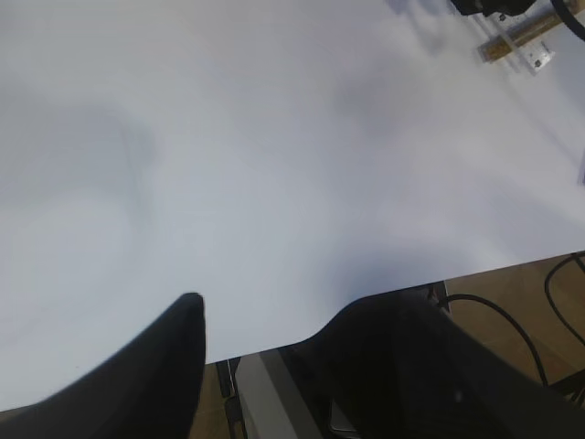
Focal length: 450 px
- Euclidean the spot at (x=270, y=320)–the spot at (x=569, y=82) (meters): 0.336
- Euclidean the spot at (x=438, y=317)–the spot at (x=277, y=397) (meters): 0.714
- Euclidean the spot at (x=488, y=198)–the spot at (x=544, y=356) (meters): 1.167
- farther item, the spot at (x=438, y=317) vs the spot at (x=270, y=320): spot at (x=270, y=320)
